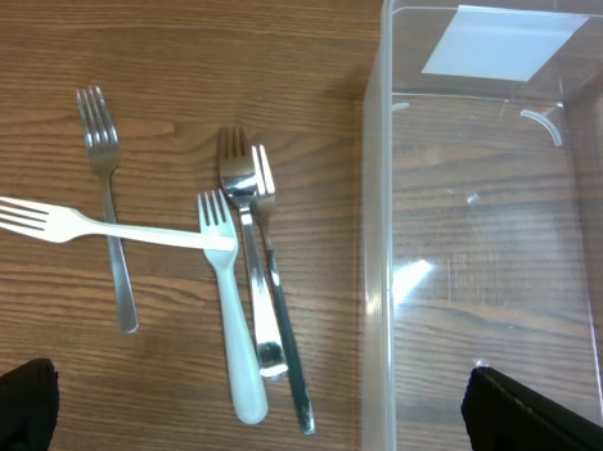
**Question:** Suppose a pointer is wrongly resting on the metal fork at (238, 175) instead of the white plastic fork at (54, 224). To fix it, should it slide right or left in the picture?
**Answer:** Left.

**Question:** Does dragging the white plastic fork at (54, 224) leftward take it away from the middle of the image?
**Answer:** Yes.

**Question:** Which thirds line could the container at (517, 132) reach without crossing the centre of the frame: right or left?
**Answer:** Right.

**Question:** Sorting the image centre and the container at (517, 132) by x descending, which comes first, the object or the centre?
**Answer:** The object.

